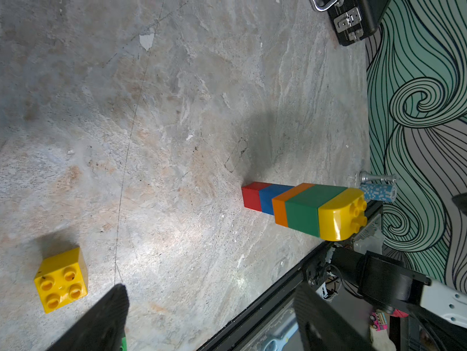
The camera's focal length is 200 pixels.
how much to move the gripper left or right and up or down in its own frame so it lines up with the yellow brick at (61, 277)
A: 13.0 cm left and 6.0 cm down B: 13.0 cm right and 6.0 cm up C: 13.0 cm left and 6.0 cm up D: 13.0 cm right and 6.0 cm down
A
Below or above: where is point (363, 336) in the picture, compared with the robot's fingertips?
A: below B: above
A
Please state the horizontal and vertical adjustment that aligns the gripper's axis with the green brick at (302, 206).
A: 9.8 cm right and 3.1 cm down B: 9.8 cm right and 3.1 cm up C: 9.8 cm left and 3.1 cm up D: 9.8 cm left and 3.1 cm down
A
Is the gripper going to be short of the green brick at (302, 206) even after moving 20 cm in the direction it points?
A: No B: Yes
A
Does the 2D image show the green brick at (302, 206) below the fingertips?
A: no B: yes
A
